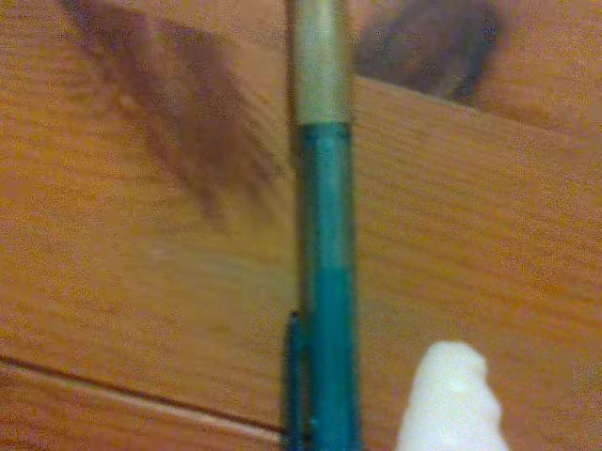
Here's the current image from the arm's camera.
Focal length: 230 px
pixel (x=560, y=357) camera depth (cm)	6.6
